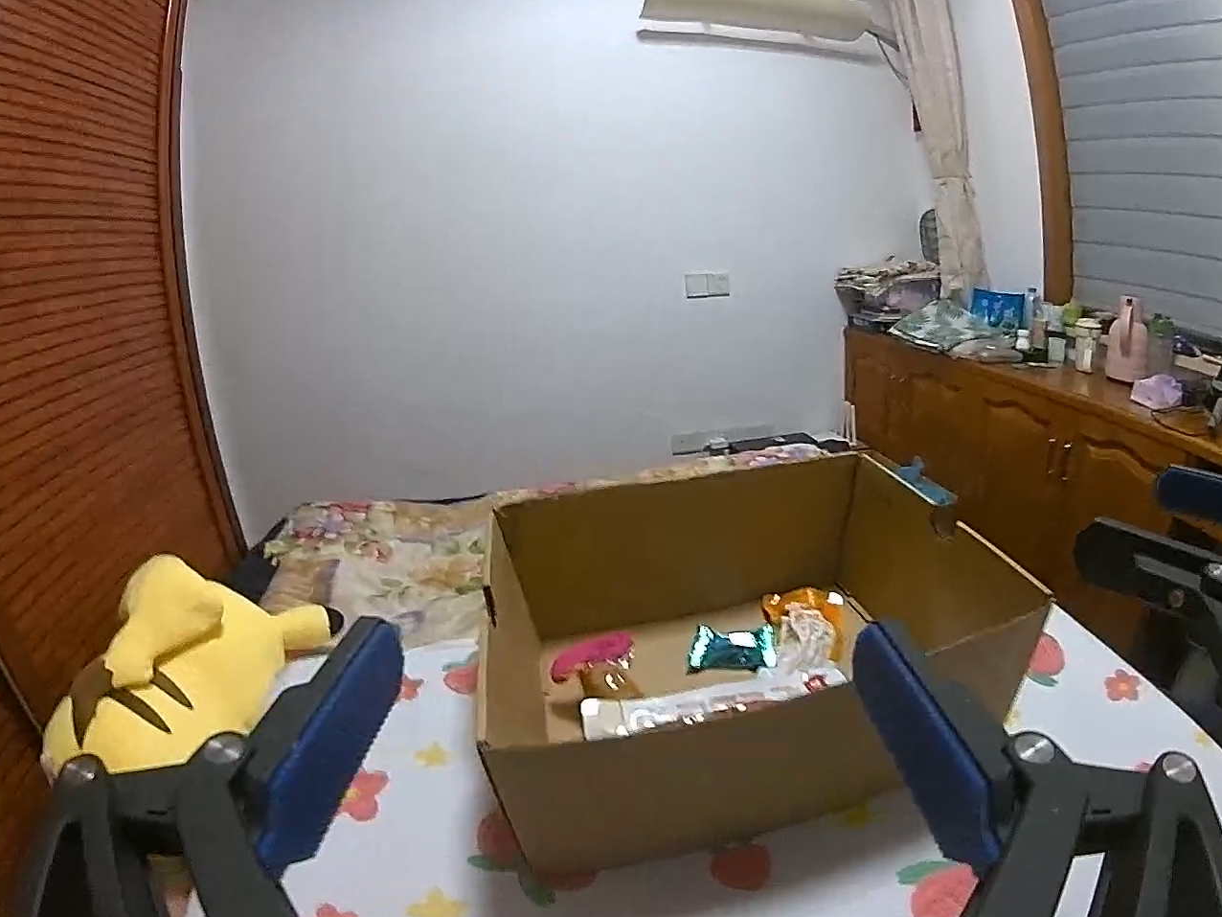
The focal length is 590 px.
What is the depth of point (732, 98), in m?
1.891
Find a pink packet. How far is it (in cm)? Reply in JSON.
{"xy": [593, 653], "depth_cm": 39.4}
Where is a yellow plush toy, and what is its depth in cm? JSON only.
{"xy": [167, 667], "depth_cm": 47.6}
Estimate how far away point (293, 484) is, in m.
2.050
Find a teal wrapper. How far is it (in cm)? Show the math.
Pixel: (732, 650)
Edges: (689, 648), (775, 647)
Size in pixels = √((775 - 689)² + (648 - 647)²) = 86 px
Actual size ≈ 6.4 cm
Distance from the camera = focal length × actual size / size in pixels = 590 × 6.4 / 86 = 43.9 cm
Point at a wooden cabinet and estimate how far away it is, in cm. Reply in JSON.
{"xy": [1019, 437], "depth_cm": 139.8}
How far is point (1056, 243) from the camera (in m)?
1.480
